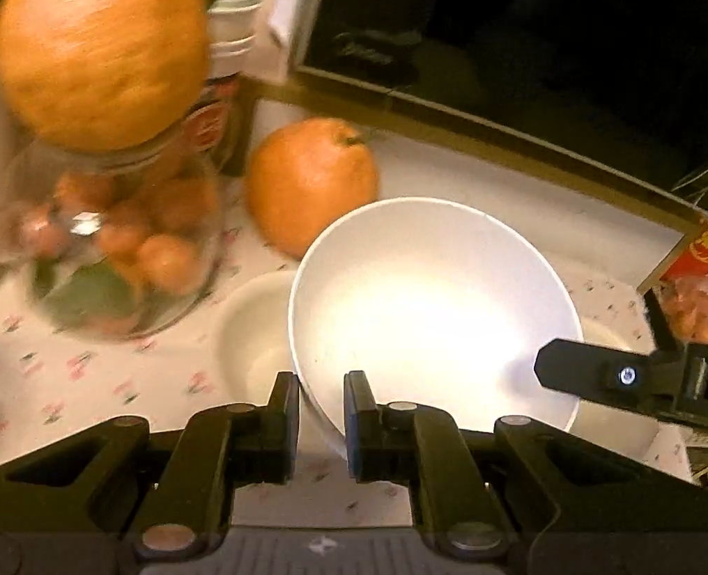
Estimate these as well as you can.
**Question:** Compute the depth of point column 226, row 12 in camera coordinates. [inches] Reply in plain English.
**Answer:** Around 10.6 in.

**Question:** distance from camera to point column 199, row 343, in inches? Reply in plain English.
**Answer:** 11.8 in or so.

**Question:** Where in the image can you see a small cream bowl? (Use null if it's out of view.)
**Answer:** column 251, row 342

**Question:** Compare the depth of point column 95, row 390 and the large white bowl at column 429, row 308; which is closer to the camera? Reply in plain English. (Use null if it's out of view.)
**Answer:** Should be the large white bowl at column 429, row 308.

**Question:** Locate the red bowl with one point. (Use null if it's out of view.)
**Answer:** null

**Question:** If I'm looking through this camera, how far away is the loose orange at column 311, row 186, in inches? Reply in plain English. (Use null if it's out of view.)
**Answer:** Estimated at 12.6 in.

